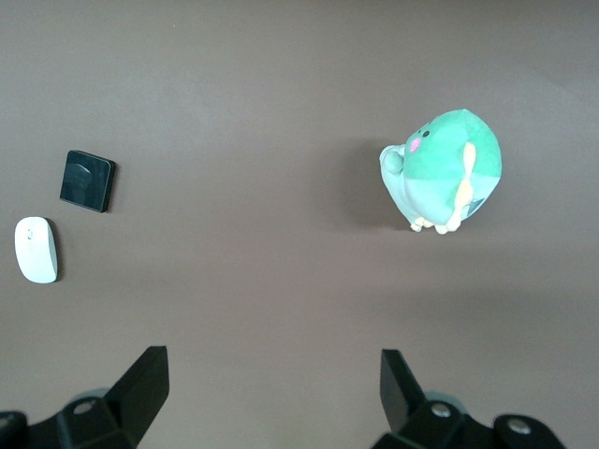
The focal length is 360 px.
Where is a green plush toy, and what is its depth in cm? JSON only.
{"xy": [440, 177], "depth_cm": 38.2}
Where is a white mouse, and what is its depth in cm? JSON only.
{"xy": [34, 238], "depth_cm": 58.4}
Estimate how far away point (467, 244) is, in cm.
56.4
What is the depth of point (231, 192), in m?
0.57
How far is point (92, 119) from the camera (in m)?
0.57
